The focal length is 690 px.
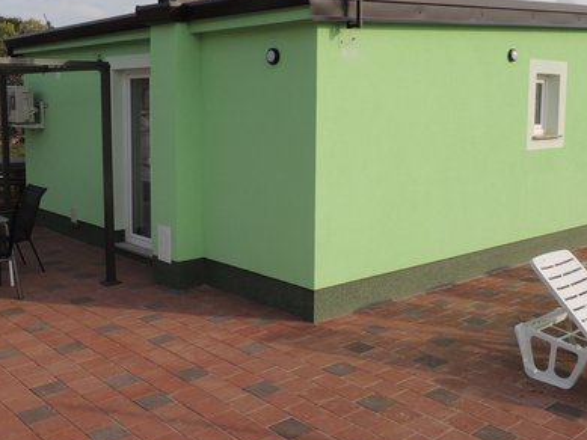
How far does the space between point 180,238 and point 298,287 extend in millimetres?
1531

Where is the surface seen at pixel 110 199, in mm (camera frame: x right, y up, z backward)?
(-1939, 221, -7367)

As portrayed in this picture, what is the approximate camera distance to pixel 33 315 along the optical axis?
21.4ft

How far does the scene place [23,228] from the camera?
7571mm

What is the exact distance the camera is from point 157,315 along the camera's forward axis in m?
6.48

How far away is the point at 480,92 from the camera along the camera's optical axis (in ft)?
24.2

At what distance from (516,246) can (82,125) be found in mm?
5927

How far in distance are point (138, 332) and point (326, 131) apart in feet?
7.82

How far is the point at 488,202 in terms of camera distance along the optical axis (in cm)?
772

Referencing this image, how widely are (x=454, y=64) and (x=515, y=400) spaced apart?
3640mm

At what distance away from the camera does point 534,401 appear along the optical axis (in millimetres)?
4713

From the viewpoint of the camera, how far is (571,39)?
27.2 ft

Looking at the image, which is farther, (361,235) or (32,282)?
(32,282)

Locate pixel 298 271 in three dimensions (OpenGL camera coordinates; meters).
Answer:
(0.04, -0.47, -6.31)

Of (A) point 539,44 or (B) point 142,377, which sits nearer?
(B) point 142,377

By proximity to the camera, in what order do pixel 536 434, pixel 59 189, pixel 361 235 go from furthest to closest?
pixel 59 189
pixel 361 235
pixel 536 434

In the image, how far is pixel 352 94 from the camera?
20.2 ft

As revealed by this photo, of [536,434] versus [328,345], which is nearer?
[536,434]

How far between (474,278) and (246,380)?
3.63 m

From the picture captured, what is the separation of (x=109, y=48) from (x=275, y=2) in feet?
11.5

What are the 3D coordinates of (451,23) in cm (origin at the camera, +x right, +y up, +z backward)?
(159, 198, -680)

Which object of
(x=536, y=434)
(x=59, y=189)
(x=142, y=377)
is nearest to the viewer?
(x=536, y=434)

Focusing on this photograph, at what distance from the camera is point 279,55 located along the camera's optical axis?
244 inches
